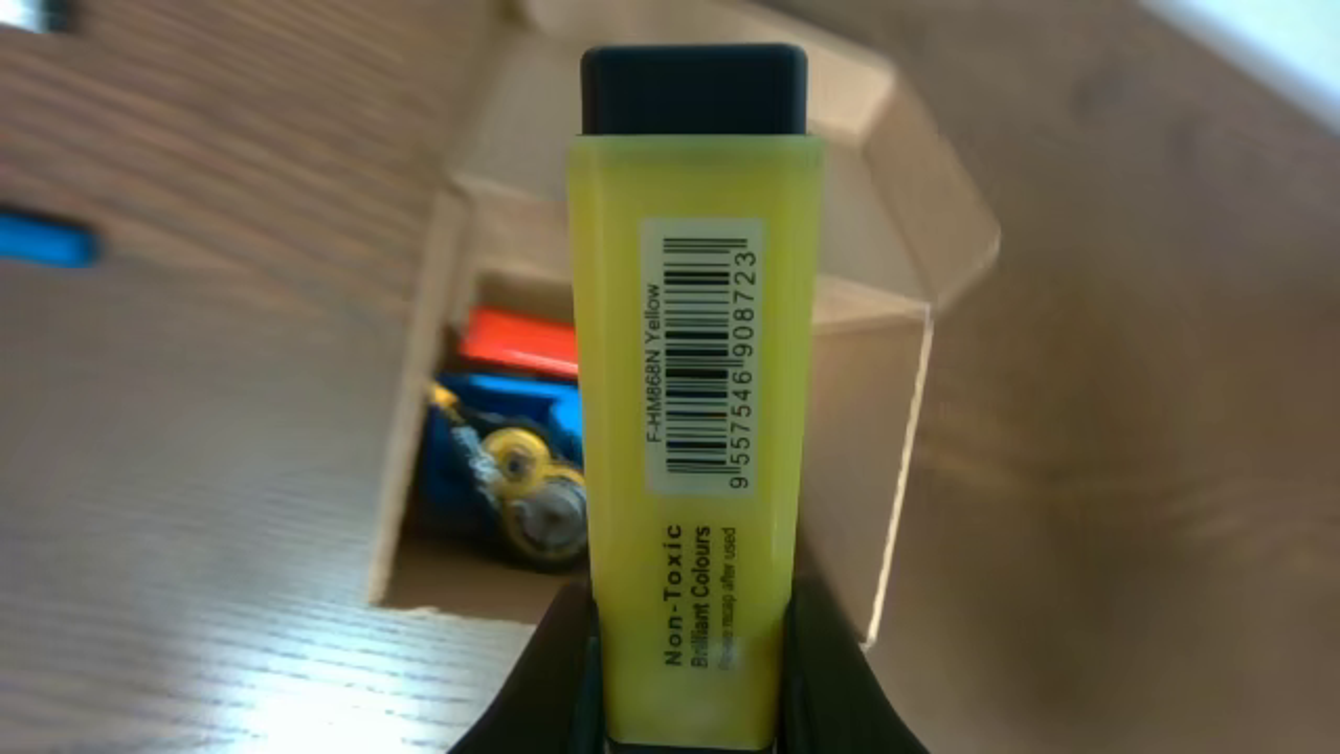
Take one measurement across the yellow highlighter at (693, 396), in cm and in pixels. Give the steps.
Actual size ≈ 2.3 cm
Endpoints: (583, 396), (805, 396)
Size in pixels = 805 − 583 = 222 px
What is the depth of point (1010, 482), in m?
0.416
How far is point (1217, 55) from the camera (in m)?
0.467
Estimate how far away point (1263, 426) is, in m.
0.492
